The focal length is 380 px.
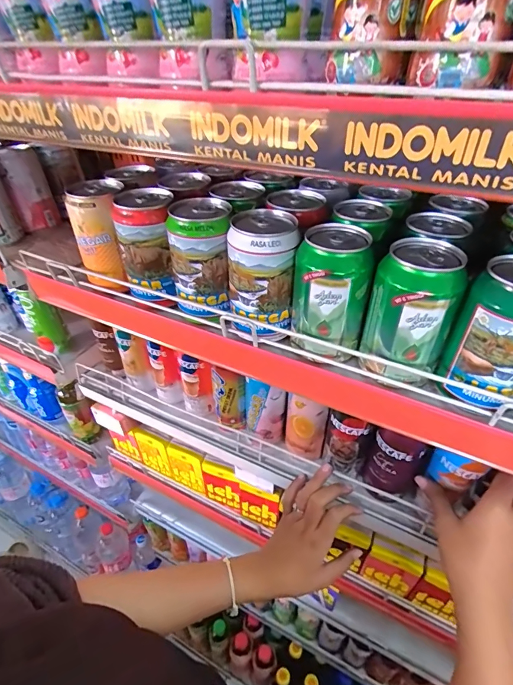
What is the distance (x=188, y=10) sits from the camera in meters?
0.240

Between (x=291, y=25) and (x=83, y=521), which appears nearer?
(x=291, y=25)

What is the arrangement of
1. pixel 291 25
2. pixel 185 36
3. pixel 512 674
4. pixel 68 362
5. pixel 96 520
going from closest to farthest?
pixel 291 25
pixel 185 36
pixel 512 674
pixel 68 362
pixel 96 520

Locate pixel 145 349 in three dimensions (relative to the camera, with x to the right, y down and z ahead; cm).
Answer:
(-15.7, 1.0, 53.4)

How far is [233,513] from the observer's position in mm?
630

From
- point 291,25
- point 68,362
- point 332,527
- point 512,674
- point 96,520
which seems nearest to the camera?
point 291,25

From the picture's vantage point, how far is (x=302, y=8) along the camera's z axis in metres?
0.219

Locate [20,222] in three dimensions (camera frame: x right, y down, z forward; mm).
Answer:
(-358, -182, 574)

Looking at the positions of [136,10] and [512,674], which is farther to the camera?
[512,674]

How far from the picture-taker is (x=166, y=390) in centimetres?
56.4

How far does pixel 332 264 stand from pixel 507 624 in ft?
1.062

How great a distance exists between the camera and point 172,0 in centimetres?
23.6

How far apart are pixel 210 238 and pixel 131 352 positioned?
0.888 feet

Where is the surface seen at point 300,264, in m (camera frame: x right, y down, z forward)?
(0.036, -0.065, 0.312)

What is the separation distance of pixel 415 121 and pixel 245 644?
1.132 metres

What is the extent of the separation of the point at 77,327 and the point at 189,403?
381 millimetres

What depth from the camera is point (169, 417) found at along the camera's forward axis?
21.76 inches

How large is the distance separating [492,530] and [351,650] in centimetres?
67.2

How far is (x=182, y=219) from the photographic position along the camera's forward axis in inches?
13.25

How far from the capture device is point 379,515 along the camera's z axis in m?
0.444

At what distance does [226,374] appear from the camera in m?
0.467

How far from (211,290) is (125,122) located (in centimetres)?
15.3
